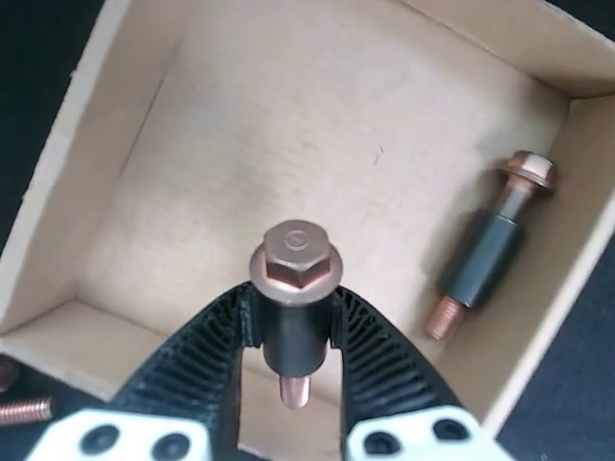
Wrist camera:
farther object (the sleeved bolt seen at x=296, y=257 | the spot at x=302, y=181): spot at x=302, y=181
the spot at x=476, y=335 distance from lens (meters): 0.161
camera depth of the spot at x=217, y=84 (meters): 0.154
